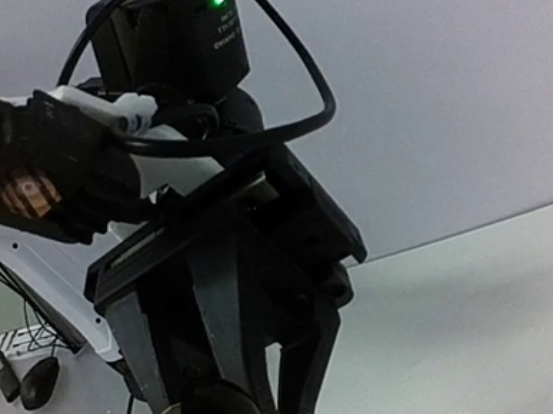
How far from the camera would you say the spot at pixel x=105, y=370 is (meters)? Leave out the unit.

0.697

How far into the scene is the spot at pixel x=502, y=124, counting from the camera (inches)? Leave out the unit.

21.6

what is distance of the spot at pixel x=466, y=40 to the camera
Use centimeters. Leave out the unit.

49.1

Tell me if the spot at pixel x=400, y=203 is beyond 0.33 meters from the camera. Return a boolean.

True

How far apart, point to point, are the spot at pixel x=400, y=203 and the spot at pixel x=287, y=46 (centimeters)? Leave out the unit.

25.0

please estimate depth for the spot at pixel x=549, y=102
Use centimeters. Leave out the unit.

52.4

